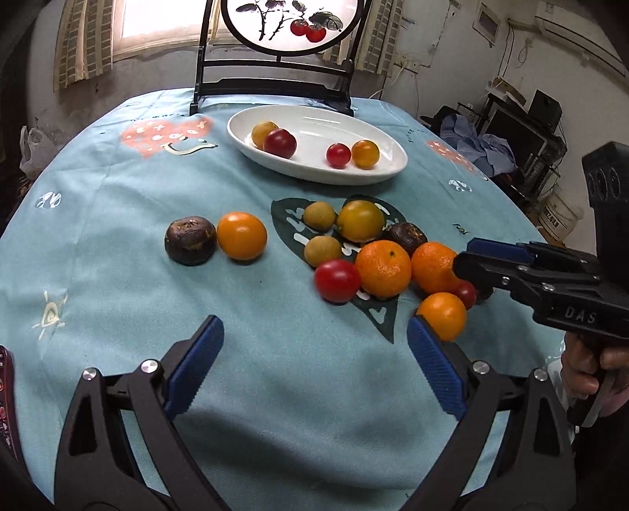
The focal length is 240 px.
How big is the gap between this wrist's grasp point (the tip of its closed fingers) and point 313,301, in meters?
0.035

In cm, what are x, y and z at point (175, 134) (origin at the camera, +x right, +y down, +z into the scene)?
(-21.0, -17.3, 29.1)

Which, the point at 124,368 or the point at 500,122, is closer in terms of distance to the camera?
the point at 124,368

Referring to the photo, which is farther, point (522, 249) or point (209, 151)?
point (209, 151)

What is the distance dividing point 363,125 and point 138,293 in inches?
16.30

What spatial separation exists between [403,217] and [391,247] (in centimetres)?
10.6

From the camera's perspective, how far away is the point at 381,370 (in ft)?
0.450

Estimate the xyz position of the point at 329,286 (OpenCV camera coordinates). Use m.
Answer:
(0.010, 0.024, 0.157)

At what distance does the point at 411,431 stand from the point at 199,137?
0.410 meters

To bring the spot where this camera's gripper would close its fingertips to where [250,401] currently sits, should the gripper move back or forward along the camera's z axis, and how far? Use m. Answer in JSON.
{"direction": "back", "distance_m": 0.020}

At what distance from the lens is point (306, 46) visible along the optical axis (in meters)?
0.390

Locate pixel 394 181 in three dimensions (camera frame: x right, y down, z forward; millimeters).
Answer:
(115, -98, 323)

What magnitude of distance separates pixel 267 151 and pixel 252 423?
25.4 centimetres

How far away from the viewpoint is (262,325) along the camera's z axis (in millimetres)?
145

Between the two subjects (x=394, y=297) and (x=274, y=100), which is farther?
(x=274, y=100)

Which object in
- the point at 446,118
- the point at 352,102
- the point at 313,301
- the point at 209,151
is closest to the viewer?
the point at 313,301

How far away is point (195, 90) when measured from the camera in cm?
36.7

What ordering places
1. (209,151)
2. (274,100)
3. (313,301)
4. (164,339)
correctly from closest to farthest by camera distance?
(164,339) → (313,301) → (209,151) → (274,100)

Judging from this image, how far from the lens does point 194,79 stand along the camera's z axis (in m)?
0.795

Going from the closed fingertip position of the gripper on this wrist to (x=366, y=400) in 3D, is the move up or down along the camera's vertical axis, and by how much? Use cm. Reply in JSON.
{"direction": "down", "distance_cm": 5.6}

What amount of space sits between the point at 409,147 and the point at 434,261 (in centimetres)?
34.6

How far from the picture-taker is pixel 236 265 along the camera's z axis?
0.566 feet

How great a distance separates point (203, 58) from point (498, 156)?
4.219 ft

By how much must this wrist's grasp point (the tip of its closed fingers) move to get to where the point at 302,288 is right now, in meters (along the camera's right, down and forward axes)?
(-0.008, -0.007, 0.041)

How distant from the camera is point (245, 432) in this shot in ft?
0.313

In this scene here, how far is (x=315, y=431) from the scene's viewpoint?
10.5 centimetres

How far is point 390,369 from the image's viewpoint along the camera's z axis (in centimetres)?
13.8
